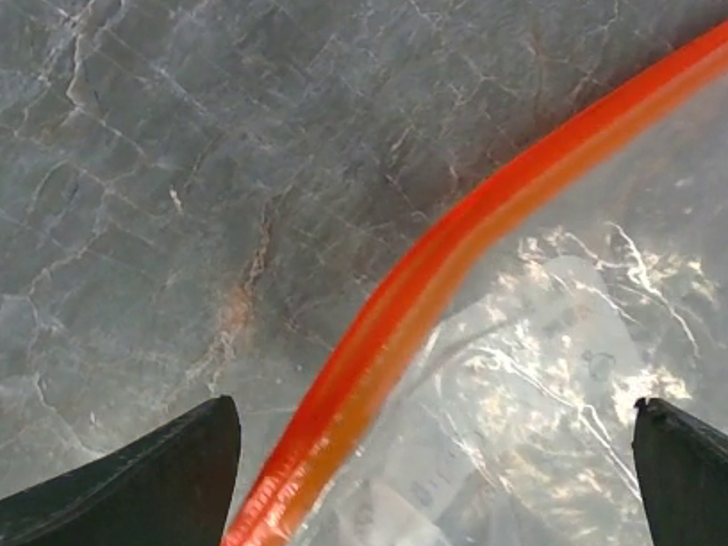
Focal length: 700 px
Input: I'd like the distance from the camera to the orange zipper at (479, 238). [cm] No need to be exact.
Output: 17 centimetres
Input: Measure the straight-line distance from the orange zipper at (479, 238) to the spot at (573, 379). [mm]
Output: 92 millimetres
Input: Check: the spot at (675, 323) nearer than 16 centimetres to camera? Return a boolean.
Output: false
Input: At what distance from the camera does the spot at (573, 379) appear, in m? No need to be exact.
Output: 0.23 metres
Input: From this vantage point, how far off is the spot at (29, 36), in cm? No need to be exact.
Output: 21 centimetres
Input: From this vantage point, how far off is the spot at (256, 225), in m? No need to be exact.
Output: 0.22 metres
